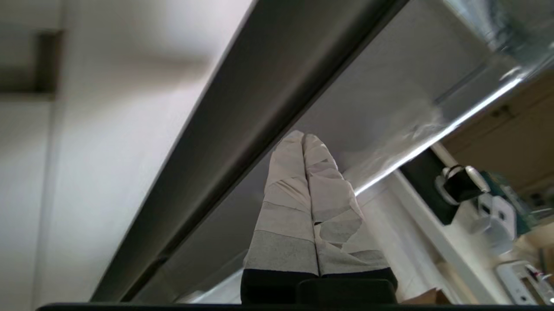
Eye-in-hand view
- Judging from the image, how far is the spot at x=471, y=228 from the spot at x=472, y=216, in mm? Tell me briefly.
- About 65 mm, straight-line.
- Please estimate how far the spot at x=426, y=175 lies from the spot at x=416, y=203. [mm] Tell me briefly.
- Approximately 167 mm.
- is the spot at x=416, y=203 closer than 300 mm to the camera
Reply YES or NO.
- NO
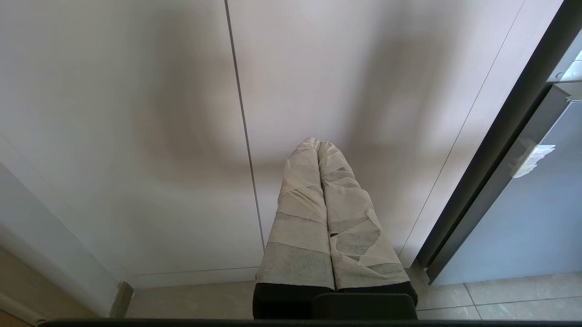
- Judging from the image, how far is the spot at x=155, y=153 from the pale cabinet doors at x=136, y=136, in mm? Tell me briefly.
- About 48 mm, straight-line.
- Please estimate how far the spot at x=92, y=176 lies from the spot at x=316, y=59. [mm] Tell me briefly.
- Approximately 492 mm.
- is the pale cabinet doors at x=136, y=136 closer than 260 mm to the camera
Reply YES or NO.
- NO
